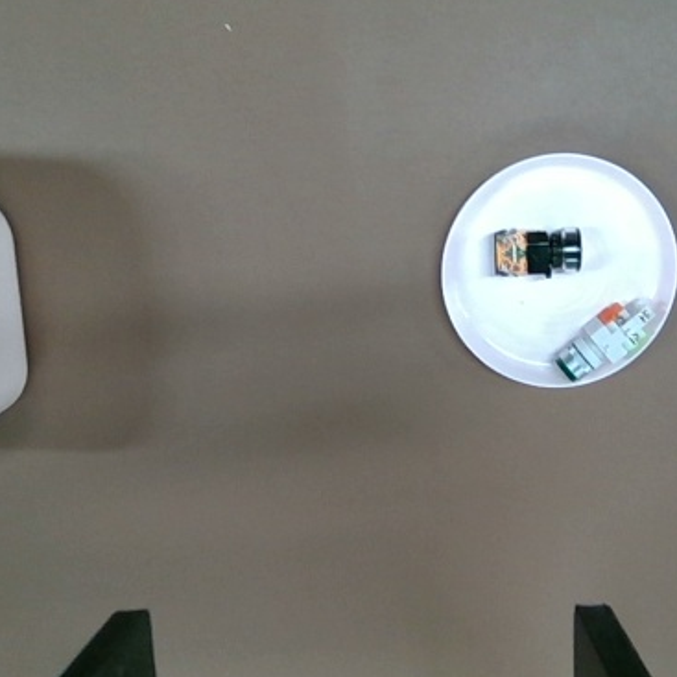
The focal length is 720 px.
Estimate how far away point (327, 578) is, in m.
0.662
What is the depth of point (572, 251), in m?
0.546
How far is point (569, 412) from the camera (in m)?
0.608
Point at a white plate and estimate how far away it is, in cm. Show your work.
Location: (513, 321)
Opposite edges: (559, 154), (559, 386)
Size in the image = 386 − 154 = 232 px
Physical size ≈ 18.5 cm
Depth = focal length × physical size ÷ size in the image = 720 × 18.5 ÷ 232 = 57.4 cm
